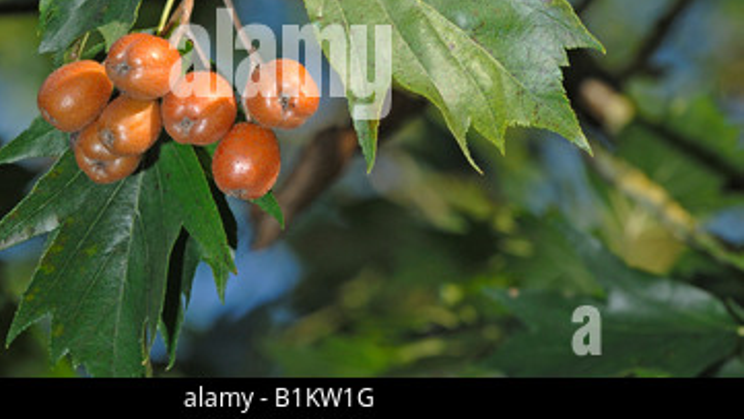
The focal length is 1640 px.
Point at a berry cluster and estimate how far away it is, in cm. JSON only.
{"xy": [178, 110], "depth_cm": 30.3}
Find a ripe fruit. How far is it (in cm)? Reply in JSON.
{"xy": [246, 162], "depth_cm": 30.4}
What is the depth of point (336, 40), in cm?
30.1
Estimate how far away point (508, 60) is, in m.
0.305
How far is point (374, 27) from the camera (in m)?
0.307
